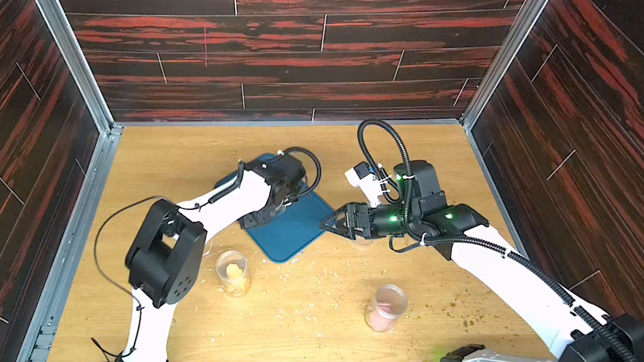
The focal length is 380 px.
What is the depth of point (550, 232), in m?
0.916
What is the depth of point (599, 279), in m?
0.762
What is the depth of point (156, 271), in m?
0.527
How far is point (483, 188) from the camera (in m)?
1.081
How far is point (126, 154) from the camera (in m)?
1.157
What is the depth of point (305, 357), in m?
0.800
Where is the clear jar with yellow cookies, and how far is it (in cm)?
(232, 267), 86.0 cm
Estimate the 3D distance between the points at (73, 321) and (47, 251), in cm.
20.3
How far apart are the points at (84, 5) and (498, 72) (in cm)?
112.5
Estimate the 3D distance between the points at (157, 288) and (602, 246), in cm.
85.1
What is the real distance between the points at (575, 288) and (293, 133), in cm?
78.7
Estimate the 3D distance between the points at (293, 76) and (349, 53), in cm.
17.0
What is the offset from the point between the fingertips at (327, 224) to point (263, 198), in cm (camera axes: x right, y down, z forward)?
-12.9, -6.5, -10.8
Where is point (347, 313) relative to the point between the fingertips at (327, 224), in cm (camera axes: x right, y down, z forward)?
5.9, 21.6, 8.5
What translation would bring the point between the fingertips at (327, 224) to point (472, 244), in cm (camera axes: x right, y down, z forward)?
16.4, -1.5, -24.4
